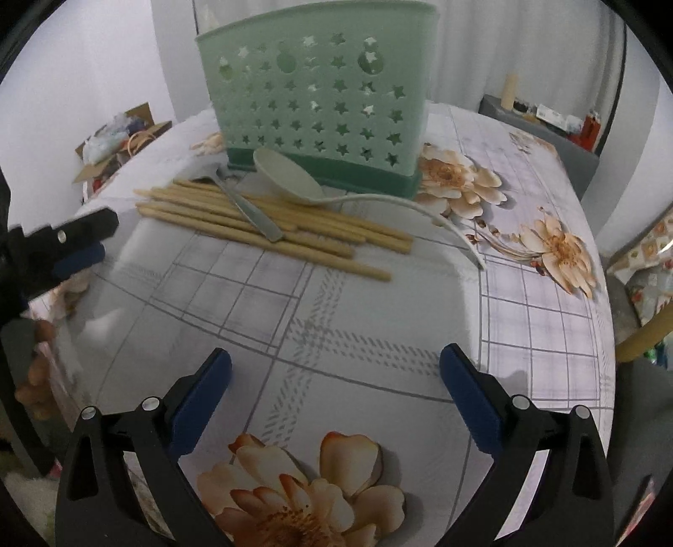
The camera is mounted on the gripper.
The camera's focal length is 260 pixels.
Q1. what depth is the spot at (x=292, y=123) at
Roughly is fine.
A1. 0.16 metres

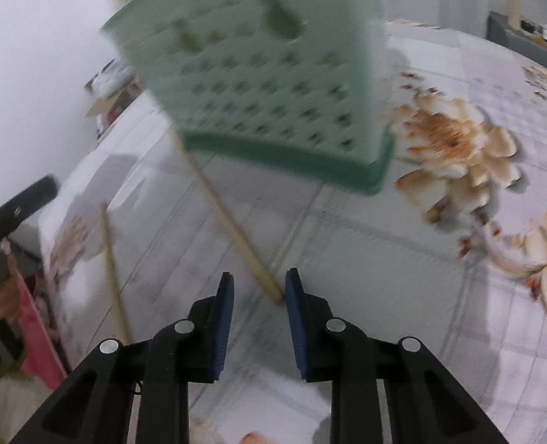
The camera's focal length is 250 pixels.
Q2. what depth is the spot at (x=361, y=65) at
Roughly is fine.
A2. 0.08 metres

